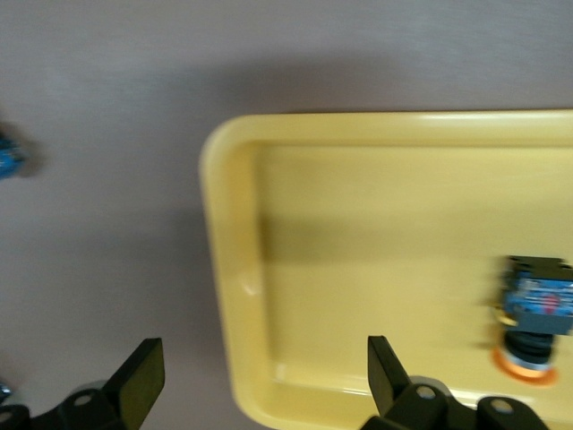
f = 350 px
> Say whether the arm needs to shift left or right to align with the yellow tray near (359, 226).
right
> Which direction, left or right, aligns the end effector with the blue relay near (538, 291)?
right
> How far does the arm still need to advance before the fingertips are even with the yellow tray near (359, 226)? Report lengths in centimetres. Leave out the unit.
8.1
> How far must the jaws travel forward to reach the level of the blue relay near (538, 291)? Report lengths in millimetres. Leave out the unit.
40
